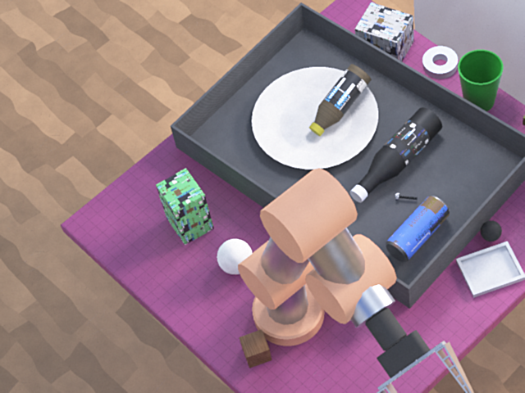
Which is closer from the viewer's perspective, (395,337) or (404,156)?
(395,337)

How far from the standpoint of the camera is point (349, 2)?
281.8 cm

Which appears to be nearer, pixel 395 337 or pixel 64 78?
pixel 395 337

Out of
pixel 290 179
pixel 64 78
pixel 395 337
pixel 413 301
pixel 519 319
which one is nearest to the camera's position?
pixel 395 337

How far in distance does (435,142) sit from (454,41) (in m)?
0.57

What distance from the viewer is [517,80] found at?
2984 millimetres

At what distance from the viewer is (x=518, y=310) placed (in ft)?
10.70

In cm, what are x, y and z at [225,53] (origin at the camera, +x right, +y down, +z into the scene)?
(-10.9, -41.9, 382.2)

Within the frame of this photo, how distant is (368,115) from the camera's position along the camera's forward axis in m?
2.62

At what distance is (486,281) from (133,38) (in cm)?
179.8

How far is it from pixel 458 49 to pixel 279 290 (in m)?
1.09

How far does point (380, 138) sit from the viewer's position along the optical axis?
2.61m

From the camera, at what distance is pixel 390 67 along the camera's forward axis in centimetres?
265.6

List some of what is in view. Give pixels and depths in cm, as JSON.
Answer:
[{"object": "box", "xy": [387, 29], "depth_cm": 265.6}, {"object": "tray", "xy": [490, 269], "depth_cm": 242.0}]

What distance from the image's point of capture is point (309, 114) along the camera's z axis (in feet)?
8.72

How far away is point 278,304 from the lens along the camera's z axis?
225.0 centimetres

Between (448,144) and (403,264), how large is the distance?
0.939 ft

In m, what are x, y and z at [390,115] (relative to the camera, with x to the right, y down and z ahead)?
(0.259, -0.163, 2.637)
